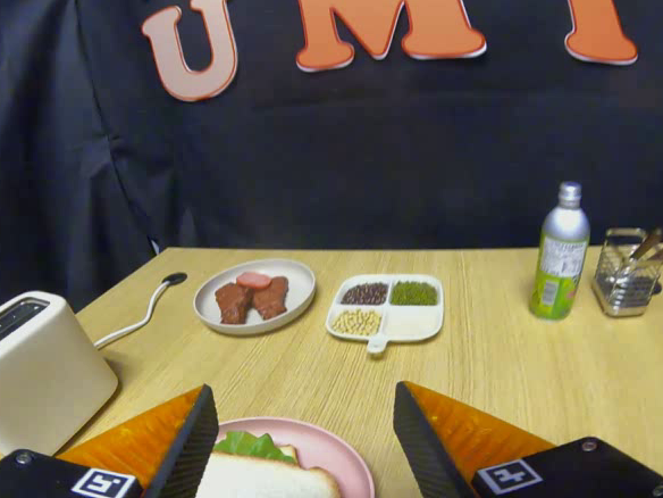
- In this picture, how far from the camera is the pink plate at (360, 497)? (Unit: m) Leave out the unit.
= 0.243
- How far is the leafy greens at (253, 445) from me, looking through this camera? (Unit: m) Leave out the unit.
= 0.305
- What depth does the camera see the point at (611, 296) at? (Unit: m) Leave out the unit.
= 0.399
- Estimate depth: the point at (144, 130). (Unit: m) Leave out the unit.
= 0.939
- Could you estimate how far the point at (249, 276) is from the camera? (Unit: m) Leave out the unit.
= 0.639
